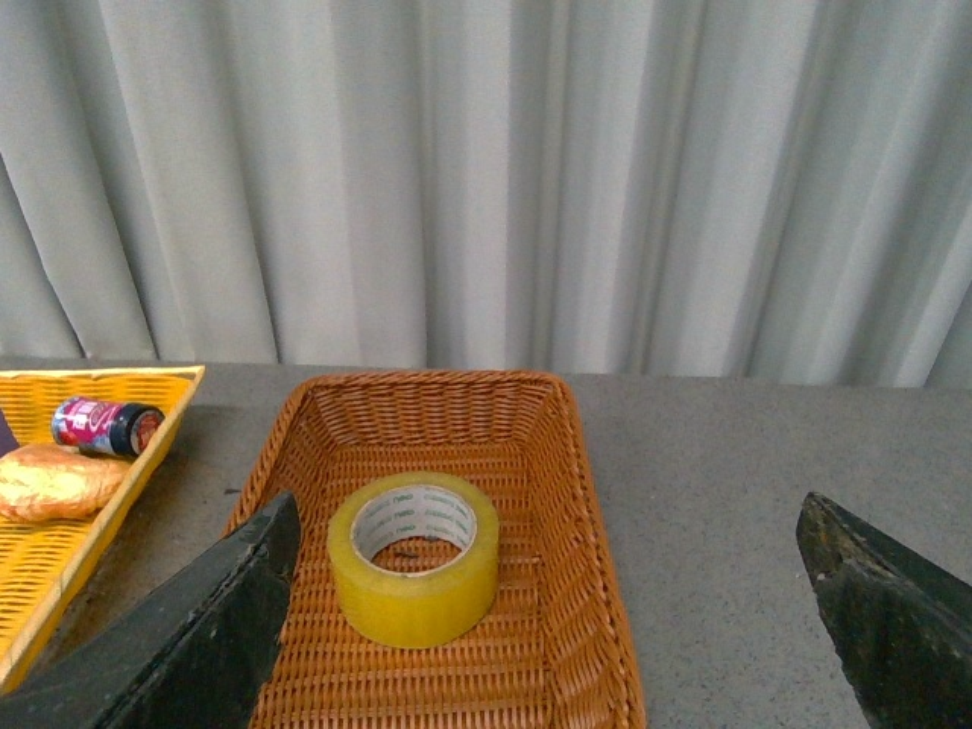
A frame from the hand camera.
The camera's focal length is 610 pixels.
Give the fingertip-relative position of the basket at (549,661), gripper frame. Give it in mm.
30 right, 270 down, 156 forward

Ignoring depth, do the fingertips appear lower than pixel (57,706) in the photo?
no

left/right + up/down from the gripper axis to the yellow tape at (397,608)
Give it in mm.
61 left, 224 down

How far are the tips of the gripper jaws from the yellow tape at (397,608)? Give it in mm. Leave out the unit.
281

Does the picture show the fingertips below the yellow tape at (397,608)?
no

